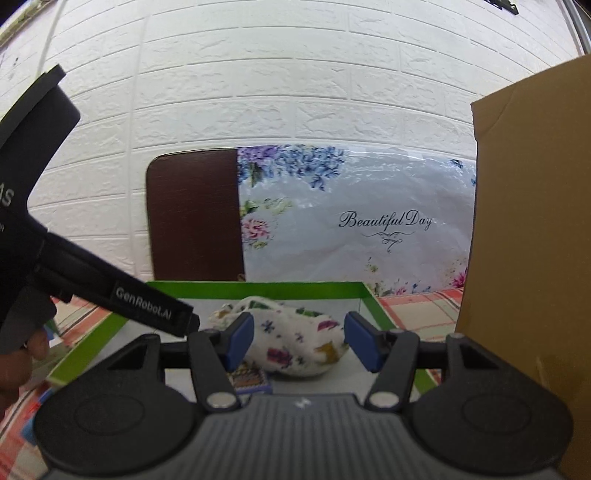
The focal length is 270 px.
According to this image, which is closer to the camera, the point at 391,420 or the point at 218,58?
the point at 391,420

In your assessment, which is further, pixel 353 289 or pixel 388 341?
pixel 353 289

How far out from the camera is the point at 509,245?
0.168m

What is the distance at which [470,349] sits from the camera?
0.249ft

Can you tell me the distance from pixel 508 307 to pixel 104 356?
1.145 ft

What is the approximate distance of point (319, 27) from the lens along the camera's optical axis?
371 millimetres

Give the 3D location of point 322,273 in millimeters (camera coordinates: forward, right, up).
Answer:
(451, 32, -29)

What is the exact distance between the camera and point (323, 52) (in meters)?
0.386

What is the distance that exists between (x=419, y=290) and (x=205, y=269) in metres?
0.378

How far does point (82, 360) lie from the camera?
16.5 cm

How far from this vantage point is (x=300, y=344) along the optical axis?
0.233m

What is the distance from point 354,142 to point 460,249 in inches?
10.97

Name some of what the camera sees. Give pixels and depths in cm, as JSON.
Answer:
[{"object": "pouch", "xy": [292, 342], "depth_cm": 23.6}, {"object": "brown cardboard box", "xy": [528, 259], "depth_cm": 14.4}, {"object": "green box", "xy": [259, 286], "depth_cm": 32.3}, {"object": "packet", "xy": [249, 380], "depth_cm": 22.2}]

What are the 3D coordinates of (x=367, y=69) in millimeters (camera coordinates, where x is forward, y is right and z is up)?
(400, 115, 332)

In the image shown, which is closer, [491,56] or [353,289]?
[353,289]

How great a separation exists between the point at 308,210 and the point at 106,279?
1.159 feet

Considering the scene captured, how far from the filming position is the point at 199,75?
1.233ft

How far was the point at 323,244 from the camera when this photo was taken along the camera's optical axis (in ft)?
1.439
